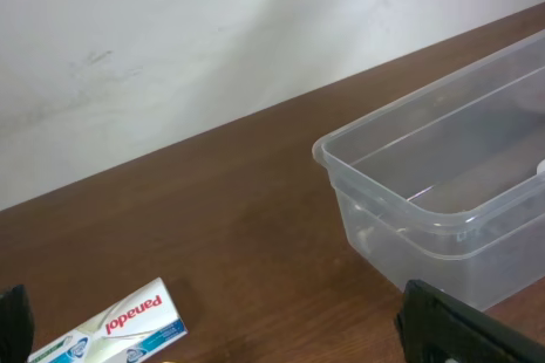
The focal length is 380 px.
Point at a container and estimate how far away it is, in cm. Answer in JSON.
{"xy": [458, 221], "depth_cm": 19.3}
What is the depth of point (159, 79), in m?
0.582
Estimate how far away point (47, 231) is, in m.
0.519
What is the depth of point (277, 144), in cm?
52.3
